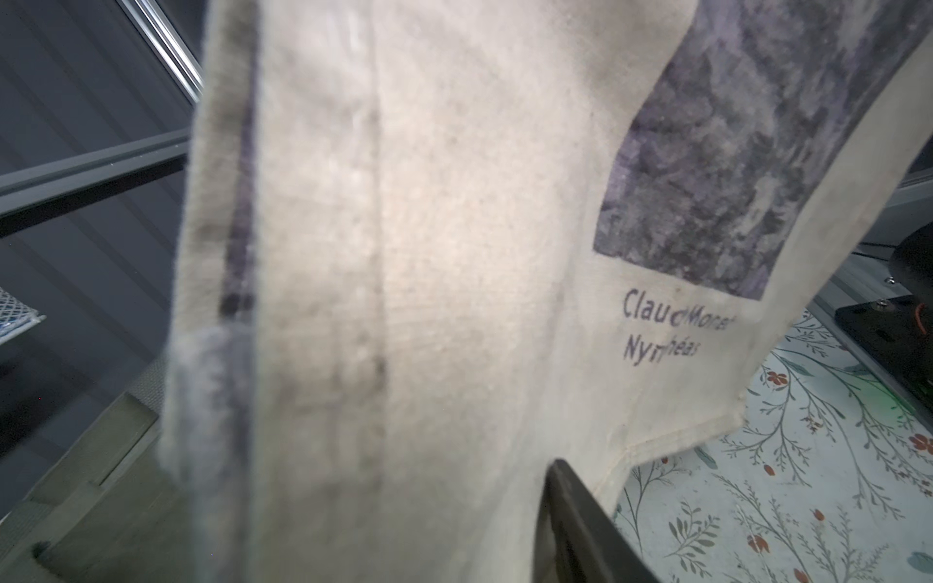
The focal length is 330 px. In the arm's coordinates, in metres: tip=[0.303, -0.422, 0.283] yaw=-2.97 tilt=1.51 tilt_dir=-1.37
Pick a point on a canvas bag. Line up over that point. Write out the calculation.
Canvas bag: pixel (523, 213)
Going straight down, the gripper lands: below the picture
Error right in the picture ≈ 0.040 m
Error up in the picture ≈ 0.011 m
Picture right, in the arm's axes = (cos(yaw), sin(yaw)) = (cos(-2.97), sin(-2.97)) = (-0.985, -0.171)
Picture up, in the arm's axes = (-sin(yaw), cos(yaw)) = (0.171, -0.985)
Move = error right * picture right + error up * picture up = 0.040 * (-0.985, -0.171) + 0.011 * (0.171, -0.985) = (-0.038, -0.018) m
New position = tip + move = (0.303, -0.422) + (-0.038, -0.018) = (0.265, -0.440) m
Distance to move = sqrt((-0.038)^2 + (-0.018)^2) = 0.042 m
Lined up before moving (within 0.02 m)? 0.042 >= 0.02, so no
